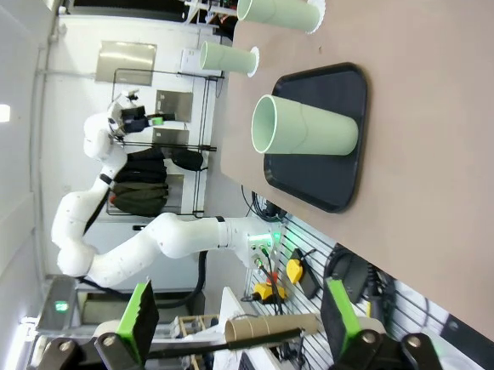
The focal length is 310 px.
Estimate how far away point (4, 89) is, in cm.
264.5
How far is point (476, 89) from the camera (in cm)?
25.7
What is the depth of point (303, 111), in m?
0.429
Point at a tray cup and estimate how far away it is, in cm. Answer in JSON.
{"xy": [302, 128], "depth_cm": 42.4}
